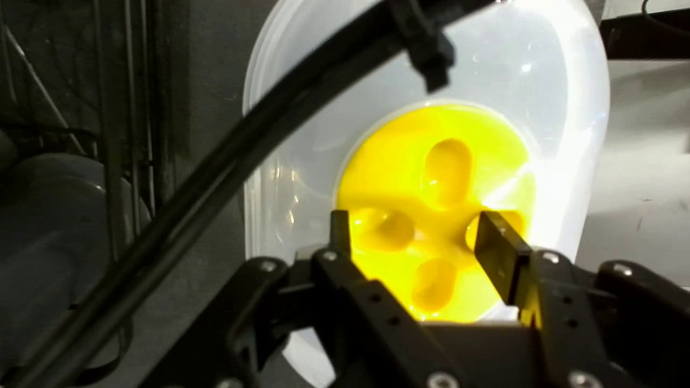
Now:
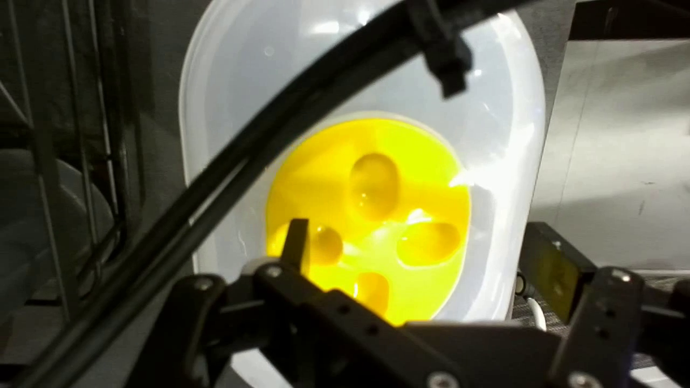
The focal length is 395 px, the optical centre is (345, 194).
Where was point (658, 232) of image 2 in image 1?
[655, 248]
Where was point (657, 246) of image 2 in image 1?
[655, 262]
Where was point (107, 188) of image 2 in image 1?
[147, 196]
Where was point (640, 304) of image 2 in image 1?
on the gripper
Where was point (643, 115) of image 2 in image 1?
[640, 133]
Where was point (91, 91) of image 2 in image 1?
[138, 98]
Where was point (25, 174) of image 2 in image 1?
[68, 179]
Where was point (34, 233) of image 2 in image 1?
[77, 237]
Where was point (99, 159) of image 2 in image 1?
[141, 165]
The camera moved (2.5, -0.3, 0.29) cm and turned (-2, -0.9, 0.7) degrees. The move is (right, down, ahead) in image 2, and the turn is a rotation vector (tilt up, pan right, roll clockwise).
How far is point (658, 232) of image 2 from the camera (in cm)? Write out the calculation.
Same point in image 1: (655, 248)
Lens distortion: small
Without the rotation = (655, 248) rotated by (2, 0.9, -0.7) degrees = (664, 231)
Shift in x = 664 - 658 = 6 px, too small to triangulate
Depth by eye ≈ 132.6 cm
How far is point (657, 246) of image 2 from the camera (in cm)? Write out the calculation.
Same point in image 1: (655, 262)
Lens distortion: small
Without the rotation = (655, 262) rotated by (2, 0.9, -0.7) degrees = (664, 245)
Shift in x = 664 - 657 = 7 px, too small to triangulate
Depth by eye ≈ 134.4 cm
